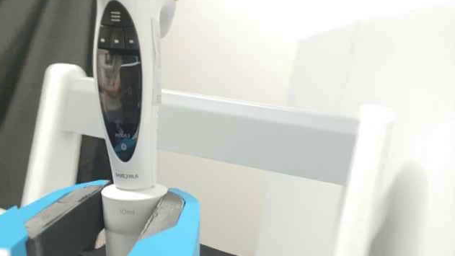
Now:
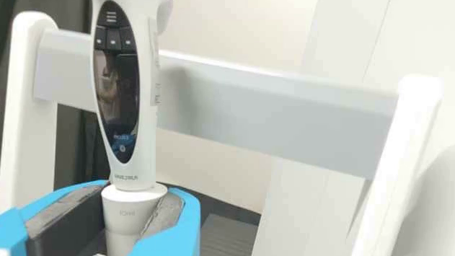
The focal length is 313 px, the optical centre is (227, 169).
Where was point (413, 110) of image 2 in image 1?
[371, 128]
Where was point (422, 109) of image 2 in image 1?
[378, 127]
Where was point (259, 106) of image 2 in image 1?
[251, 130]
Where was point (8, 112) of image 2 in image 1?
[37, 143]
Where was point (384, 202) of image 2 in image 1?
[357, 202]
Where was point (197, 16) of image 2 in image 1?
[190, 77]
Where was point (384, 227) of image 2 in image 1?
[359, 223]
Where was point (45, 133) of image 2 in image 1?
[66, 162]
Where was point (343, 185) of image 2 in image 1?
[327, 206]
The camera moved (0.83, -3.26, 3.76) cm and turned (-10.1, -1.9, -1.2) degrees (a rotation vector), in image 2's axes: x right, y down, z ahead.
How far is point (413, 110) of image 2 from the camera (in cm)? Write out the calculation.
Same point in image 1: (371, 128)
Lens distortion: small
With the camera's turn undone = (371, 128) rotated by (10.1, 1.9, 1.2) degrees = (391, 72)
Parallax in y = 72 − 110 = -38 px
Pixels from centre = 72 − 169 = -97 px
Depth = (focal length × move down − pixels from centre × move ahead) / parallax = (313 × (-3.26) − (-97) × 3.76) / (-38) = (-1020.38 − (-364.72)) / (-38) = -655.66 / (-38) = 17.3 cm
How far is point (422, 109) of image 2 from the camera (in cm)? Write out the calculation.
Same point in image 1: (378, 127)
Lens distortion: small
With the camera's turn undone = (378, 127) rotated by (10.1, 1.9, 1.2) degrees = (399, 71)
Parallax in y = 71 − 109 = -38 px
Pixels from centre = 71 − 169 = -98 px
Depth = (focal length × move down − pixels from centre × move ahead) / parallax = (313 × (-3.26) − (-98) × 3.76) / (-38) = (-1020.38 − (-368.48)) / (-38) = -651.9 / (-38) = 17.2 cm
